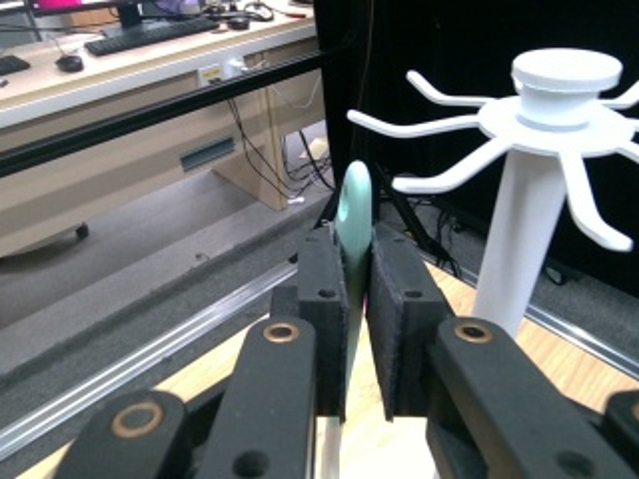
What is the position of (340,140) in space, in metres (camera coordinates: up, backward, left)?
(0.394, -1.726, -0.082)

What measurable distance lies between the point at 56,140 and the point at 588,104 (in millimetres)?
1002

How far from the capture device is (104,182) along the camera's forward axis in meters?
1.35

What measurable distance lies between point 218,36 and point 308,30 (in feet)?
1.14

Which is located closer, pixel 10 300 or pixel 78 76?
pixel 78 76

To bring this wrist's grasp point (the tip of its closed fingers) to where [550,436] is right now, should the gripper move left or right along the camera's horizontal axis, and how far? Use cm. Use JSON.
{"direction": "right", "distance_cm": 2.0}

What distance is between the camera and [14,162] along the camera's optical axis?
2.787 feet

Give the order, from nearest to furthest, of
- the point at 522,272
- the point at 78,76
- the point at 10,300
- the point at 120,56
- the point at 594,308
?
the point at 522,272 → the point at 78,76 → the point at 120,56 → the point at 594,308 → the point at 10,300

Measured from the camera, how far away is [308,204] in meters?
1.98

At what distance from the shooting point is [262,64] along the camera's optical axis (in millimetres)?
1540

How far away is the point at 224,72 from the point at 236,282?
736 millimetres

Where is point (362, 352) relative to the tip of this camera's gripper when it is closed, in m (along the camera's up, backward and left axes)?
(-0.142, -0.459, -0.049)

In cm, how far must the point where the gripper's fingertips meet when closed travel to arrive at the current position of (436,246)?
153.2

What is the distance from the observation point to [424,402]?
8.1cm

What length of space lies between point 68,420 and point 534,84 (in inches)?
55.98

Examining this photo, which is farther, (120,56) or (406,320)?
(120,56)

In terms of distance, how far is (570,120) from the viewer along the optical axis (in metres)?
0.12

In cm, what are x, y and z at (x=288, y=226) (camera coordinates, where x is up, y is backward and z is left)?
(5.6, -184.7, 13.4)

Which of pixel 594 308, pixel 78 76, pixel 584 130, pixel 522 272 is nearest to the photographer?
pixel 584 130

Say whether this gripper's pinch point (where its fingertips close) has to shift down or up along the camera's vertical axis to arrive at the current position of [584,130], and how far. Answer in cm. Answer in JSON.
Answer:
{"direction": "up", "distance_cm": 3.7}

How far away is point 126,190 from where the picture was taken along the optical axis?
141.5cm

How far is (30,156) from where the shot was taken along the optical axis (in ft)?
2.83

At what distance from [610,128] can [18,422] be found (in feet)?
4.89

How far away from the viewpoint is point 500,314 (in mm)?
167

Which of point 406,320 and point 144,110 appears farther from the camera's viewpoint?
point 144,110

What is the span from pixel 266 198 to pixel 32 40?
1051 millimetres

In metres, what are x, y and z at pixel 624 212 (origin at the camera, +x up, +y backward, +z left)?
(0.077, -1.256, -0.870)
